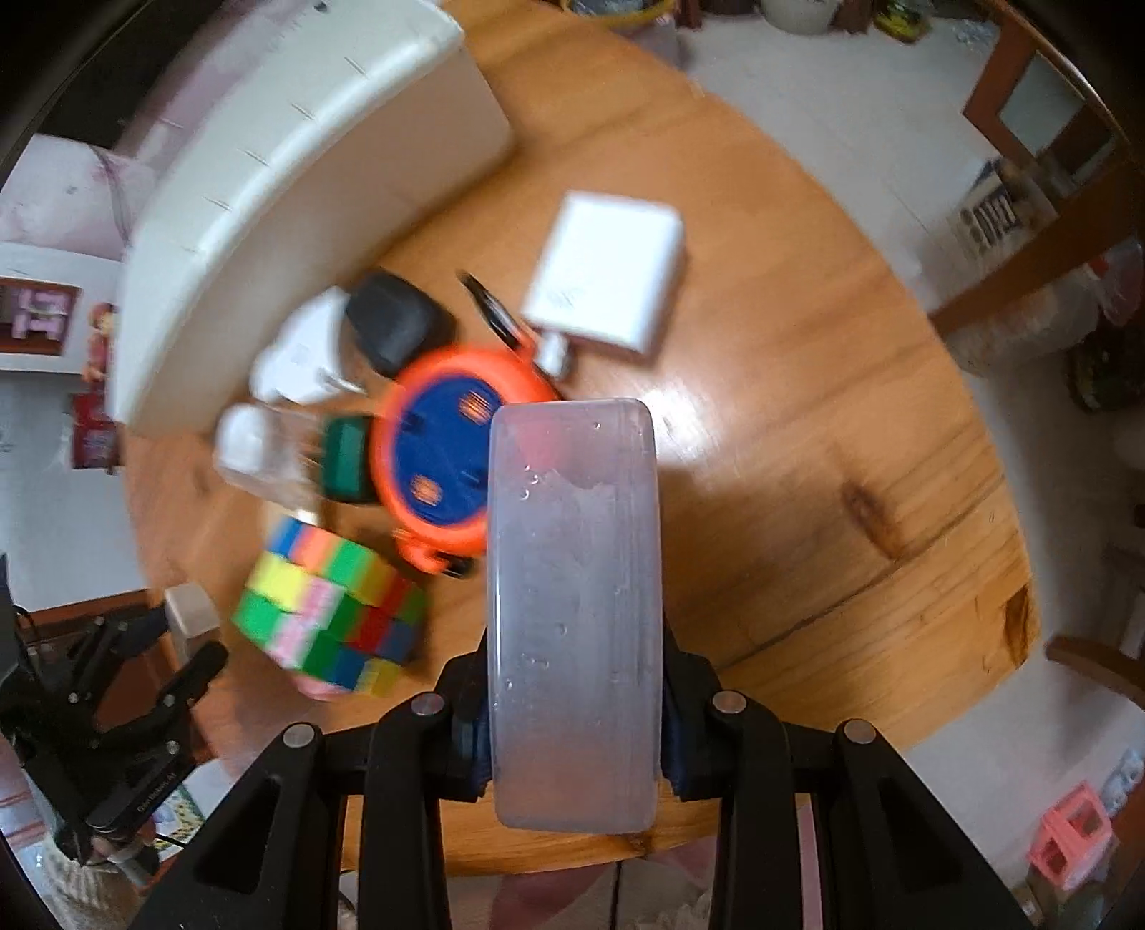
Query: Can you estimate how wide the frosted translucent case located at (574,508) actually is? A rough figure will do.
Result: 3 centimeters.
Query: Compute the depth of the frosted translucent case located at (574,508) in camera coordinates. A rough figure will do.
Result: 8 centimeters.
